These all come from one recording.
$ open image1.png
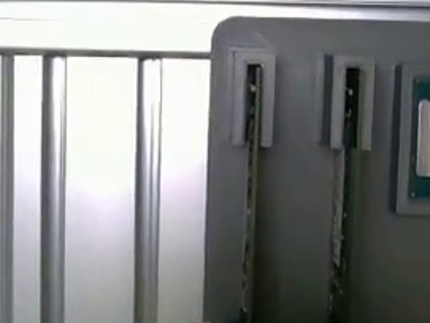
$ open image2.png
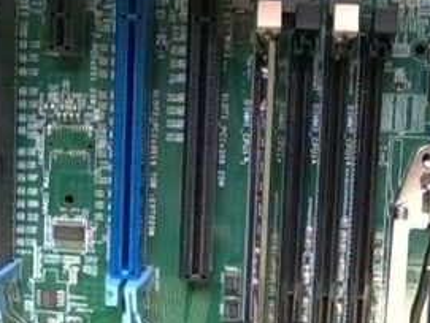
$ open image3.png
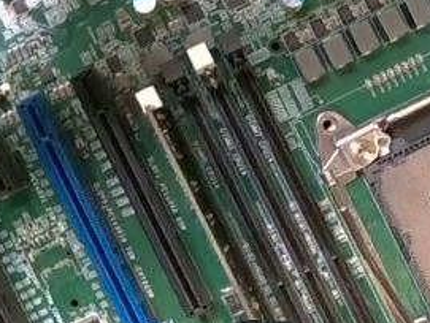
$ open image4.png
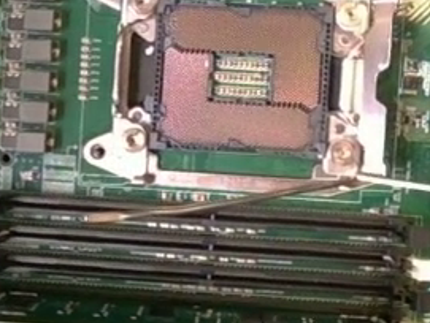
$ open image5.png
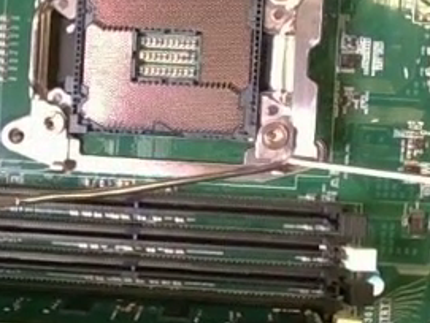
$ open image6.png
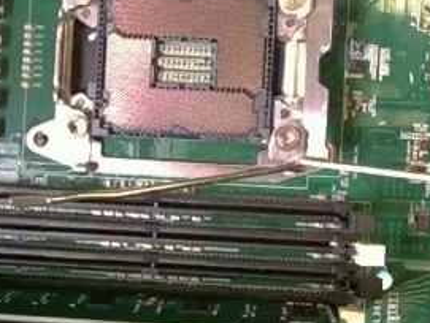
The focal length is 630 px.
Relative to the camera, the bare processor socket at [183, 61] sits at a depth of 20.8 cm.
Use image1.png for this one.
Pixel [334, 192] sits 25.1 cm from the camera.
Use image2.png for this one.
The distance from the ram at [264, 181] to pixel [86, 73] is 6.2 cm.
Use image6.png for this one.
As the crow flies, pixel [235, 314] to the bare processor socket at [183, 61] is 8.3 cm.
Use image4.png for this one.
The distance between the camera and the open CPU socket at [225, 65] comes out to 21.1 cm.
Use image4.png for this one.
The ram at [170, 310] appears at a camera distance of 20.7 cm.
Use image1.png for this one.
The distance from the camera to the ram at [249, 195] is 24.0 cm.
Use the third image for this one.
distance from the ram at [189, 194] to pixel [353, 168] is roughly 5.6 cm
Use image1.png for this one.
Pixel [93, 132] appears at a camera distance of 26.0 cm.
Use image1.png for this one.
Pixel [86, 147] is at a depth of 26.1 cm.
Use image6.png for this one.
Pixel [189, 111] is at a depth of 20.9 cm.
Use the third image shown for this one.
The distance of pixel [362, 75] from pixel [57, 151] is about 10.6 cm.
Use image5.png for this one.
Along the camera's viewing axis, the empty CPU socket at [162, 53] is 19.8 cm out.
